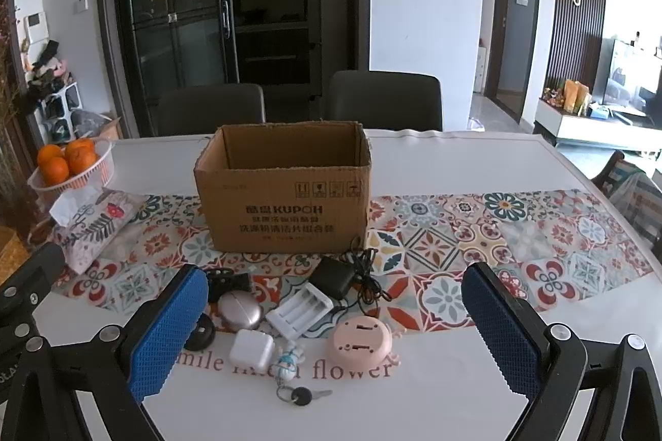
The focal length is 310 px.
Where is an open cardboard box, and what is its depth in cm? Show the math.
Location: (286, 200)
Edge pixels: (196, 186), (369, 188)
Size in the image = √((369 − 196)² + (188 − 186)²) = 173 px
True size ≈ 22.6 cm
Depth = focal length × true size ÷ size in the image = 310 × 22.6 ÷ 173 = 40.5 cm
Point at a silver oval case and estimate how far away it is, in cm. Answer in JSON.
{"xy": [240, 310], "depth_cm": 34.3}
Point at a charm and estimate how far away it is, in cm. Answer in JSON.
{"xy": [289, 365], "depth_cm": 28.8}
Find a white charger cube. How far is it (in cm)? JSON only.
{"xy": [251, 348], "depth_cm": 29.9}
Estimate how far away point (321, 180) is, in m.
0.380
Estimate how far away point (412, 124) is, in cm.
96.4
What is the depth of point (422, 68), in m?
1.537
